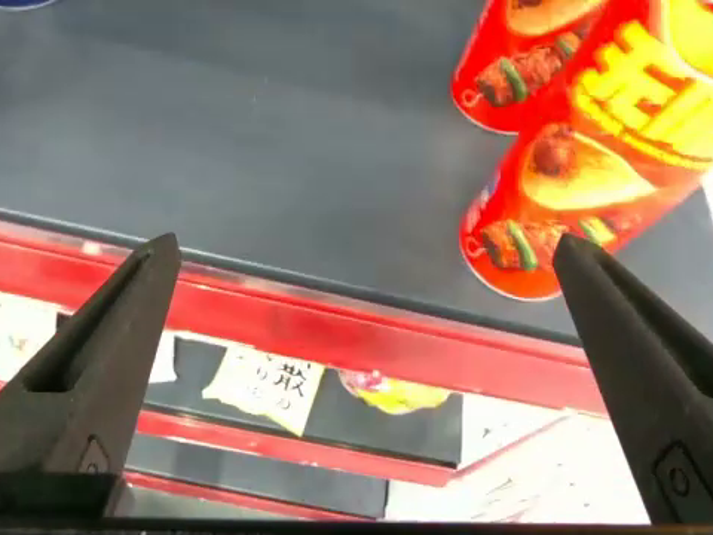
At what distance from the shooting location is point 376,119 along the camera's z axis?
308 mm

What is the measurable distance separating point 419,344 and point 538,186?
0.094m

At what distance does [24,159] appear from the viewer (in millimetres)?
242

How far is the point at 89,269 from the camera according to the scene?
229mm

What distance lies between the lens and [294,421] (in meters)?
0.601

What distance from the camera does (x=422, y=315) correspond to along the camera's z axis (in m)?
0.242

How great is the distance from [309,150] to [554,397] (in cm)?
19.4

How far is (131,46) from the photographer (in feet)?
0.989

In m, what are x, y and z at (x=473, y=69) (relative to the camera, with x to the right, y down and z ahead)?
(0.070, -0.120, 0.299)

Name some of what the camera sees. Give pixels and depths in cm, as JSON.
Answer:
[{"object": "red cans", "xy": [596, 127], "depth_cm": 17.3}]

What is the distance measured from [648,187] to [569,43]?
0.389 ft

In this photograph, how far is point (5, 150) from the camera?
0.243m

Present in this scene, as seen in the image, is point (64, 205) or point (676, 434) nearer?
point (676, 434)

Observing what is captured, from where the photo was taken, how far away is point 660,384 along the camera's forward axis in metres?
0.085

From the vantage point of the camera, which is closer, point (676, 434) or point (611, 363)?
point (676, 434)

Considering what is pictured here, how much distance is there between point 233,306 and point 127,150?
4.21 inches

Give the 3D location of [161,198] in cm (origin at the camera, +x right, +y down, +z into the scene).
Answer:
(-10.1, -3.6, 24.6)

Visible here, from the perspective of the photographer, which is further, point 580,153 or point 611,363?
point 580,153
